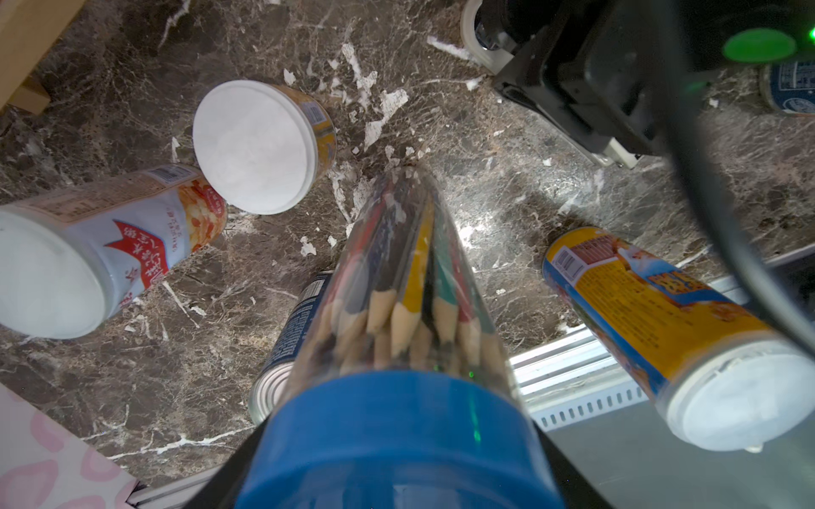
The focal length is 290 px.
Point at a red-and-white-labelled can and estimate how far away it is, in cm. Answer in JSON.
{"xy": [132, 238], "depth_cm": 15.7}
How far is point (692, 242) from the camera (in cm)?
25.8
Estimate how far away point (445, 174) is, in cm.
23.3
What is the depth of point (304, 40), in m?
0.197
